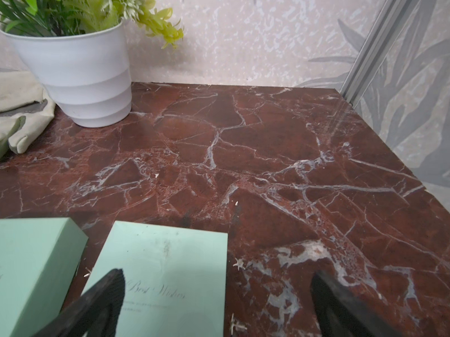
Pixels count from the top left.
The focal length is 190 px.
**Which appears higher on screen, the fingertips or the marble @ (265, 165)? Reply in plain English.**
In the photo, the marble @ (265, 165) appears higher than the fingertips.

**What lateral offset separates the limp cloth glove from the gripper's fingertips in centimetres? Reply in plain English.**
Maybe 32.8 cm to the left.

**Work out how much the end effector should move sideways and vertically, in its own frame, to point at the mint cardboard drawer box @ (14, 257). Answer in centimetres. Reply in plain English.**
The gripper should go 14.2 cm to the left and 2.4 cm down.

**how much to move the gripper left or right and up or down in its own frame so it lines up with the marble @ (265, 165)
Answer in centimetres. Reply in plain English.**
Aligning the claw with the marble @ (265, 165) in the gripper's frame takes 6.5 cm to the right and 2.1 cm down.

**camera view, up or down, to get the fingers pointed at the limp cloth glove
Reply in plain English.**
Up, as the camera sees it.

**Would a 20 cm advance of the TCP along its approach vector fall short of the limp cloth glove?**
Yes.

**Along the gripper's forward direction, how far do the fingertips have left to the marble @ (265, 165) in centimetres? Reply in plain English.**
Around 16.8 cm forward.

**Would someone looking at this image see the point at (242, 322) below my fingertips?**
Yes.

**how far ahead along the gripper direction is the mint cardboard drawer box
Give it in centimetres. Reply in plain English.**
2.9 cm.

